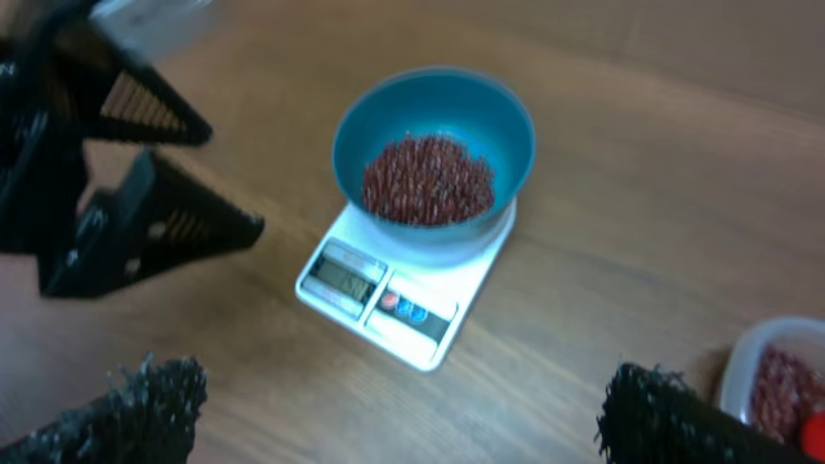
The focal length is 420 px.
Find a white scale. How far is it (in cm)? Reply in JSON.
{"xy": [393, 288], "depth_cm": 37.8}
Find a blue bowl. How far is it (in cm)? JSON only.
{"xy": [451, 102], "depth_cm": 40.4}
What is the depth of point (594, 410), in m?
0.330
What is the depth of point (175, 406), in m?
0.084
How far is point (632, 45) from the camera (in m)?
0.523
